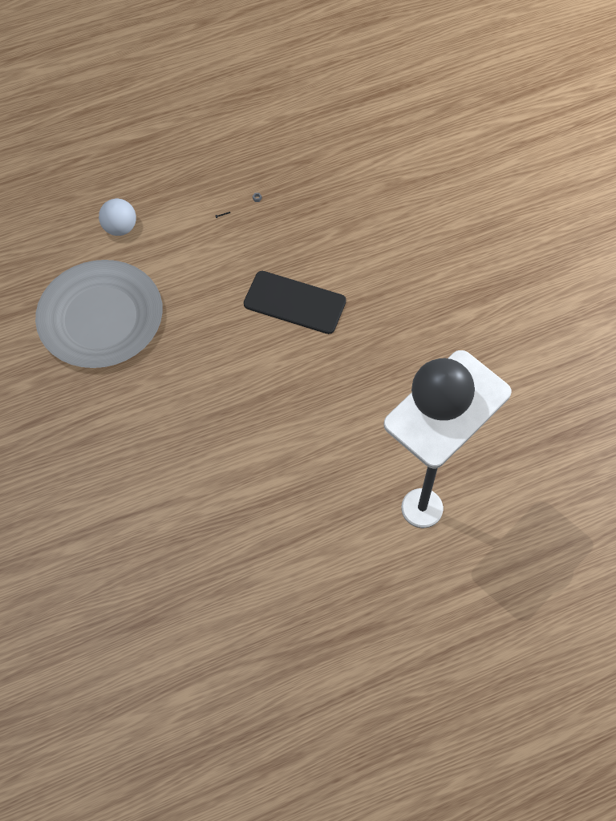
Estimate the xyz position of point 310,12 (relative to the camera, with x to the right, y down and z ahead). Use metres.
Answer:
(0.005, -0.704, 1.829)

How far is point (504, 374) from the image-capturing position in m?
1.503

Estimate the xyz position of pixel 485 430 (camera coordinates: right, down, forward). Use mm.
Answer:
(251, 29, 1463)

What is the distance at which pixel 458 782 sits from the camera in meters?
1.253

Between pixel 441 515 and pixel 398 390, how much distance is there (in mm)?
200

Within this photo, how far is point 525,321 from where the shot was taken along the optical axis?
154.2 centimetres

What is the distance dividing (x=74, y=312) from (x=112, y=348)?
0.091m

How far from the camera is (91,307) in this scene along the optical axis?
1554 millimetres

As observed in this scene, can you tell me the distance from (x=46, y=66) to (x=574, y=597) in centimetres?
123.0

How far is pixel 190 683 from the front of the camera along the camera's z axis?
4.292 feet

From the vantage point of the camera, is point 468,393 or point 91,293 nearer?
point 468,393

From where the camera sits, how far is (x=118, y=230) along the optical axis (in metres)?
1.582

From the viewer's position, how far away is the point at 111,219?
1.571m

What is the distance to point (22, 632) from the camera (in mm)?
1338

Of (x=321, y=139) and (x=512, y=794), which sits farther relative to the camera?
(x=321, y=139)

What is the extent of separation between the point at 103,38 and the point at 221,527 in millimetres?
934

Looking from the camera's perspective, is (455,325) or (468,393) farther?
(455,325)
